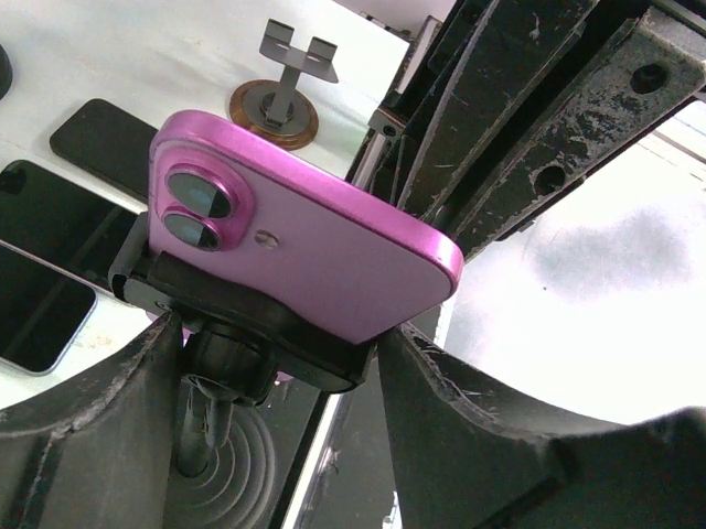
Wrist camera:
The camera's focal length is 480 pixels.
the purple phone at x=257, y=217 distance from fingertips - 0.056 metres
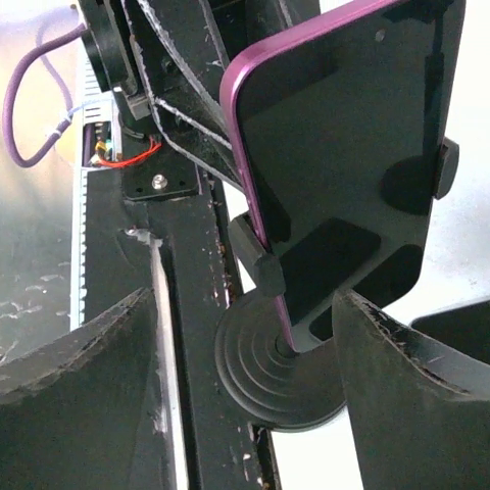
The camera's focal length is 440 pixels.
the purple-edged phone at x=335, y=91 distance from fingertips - 0.072 metres
